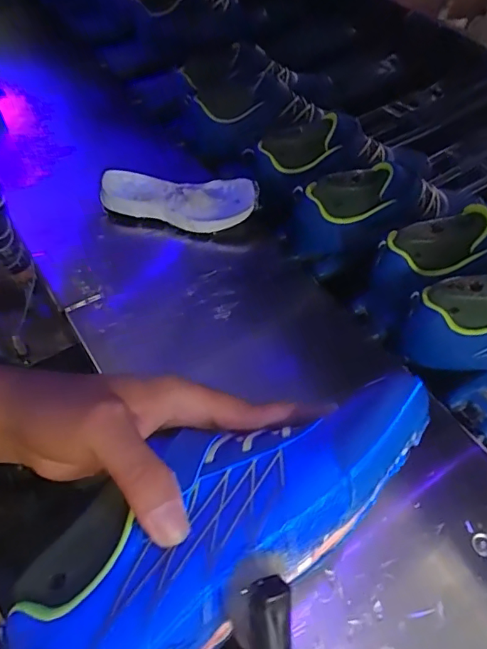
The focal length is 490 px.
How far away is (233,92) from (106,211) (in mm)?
240

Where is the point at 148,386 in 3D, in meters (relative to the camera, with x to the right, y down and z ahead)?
(-0.049, 0.032, 0.253)

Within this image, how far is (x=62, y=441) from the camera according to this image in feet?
0.75

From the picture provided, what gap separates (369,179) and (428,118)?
12.88 inches

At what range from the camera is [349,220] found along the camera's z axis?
0.55m

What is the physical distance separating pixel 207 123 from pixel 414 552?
22.74 inches

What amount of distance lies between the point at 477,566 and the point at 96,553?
283mm

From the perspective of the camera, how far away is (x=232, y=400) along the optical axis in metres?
0.27

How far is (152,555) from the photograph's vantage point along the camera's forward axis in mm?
215

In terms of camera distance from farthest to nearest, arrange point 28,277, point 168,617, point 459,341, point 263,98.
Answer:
point 263,98 > point 28,277 > point 459,341 > point 168,617

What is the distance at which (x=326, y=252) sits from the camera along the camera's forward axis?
22.98 inches

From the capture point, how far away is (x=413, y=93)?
801 mm

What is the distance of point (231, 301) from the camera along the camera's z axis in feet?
1.67

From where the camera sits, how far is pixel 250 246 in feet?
1.93

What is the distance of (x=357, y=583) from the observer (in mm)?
352

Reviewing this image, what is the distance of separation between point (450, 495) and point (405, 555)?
0.06 meters

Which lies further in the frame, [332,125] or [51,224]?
[51,224]

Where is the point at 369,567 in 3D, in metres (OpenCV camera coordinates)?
(0.093, 0.179, 0.359)

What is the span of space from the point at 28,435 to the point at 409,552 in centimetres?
28.8

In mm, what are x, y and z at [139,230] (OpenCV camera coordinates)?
(-125, -113, 583)

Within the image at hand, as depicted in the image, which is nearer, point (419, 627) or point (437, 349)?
point (419, 627)

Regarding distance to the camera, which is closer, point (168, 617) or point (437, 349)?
point (168, 617)

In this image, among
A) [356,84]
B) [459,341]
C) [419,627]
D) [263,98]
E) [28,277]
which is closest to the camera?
[419,627]
